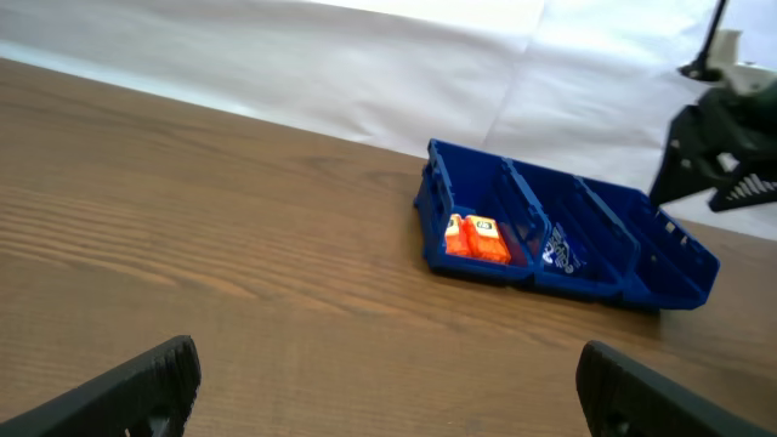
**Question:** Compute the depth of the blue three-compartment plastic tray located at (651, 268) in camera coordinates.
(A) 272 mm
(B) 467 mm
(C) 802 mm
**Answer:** B

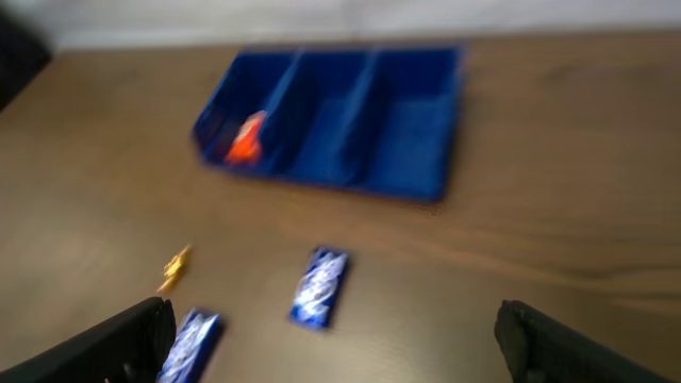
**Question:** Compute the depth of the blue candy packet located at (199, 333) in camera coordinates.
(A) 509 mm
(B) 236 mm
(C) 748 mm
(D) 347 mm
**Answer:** D

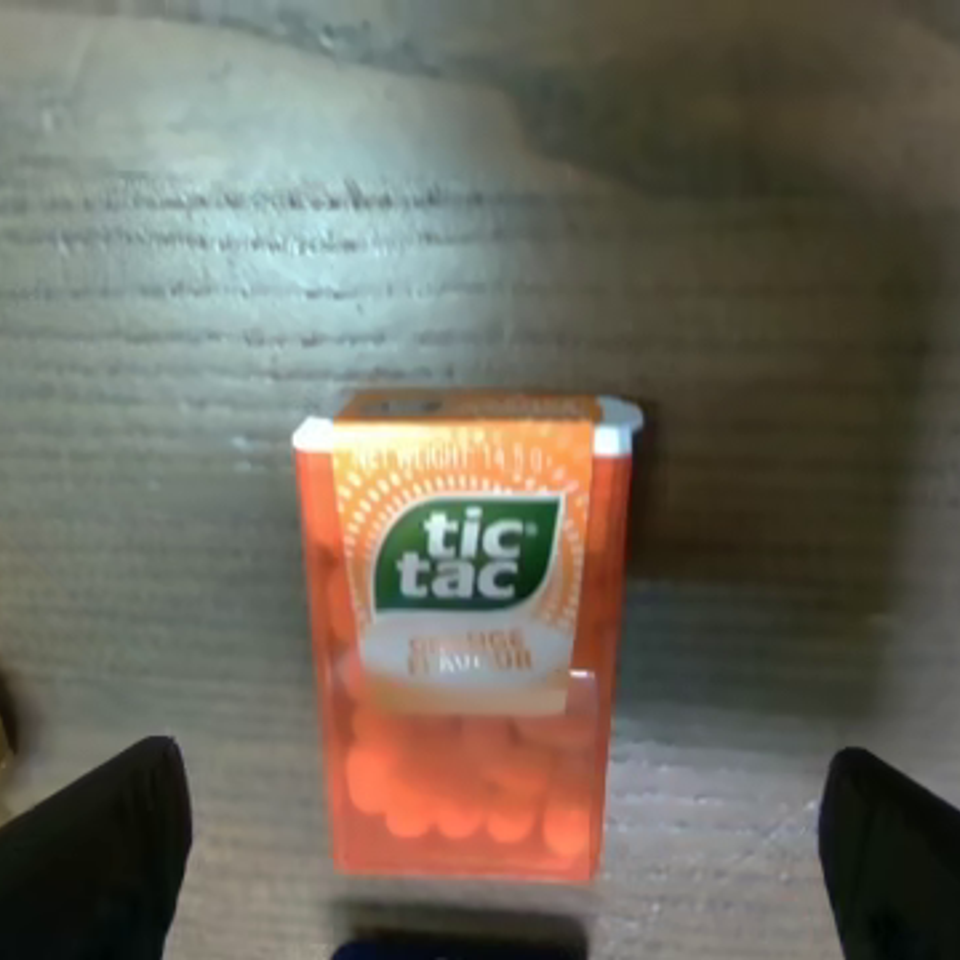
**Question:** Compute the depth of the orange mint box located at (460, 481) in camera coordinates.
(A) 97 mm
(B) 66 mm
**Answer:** A

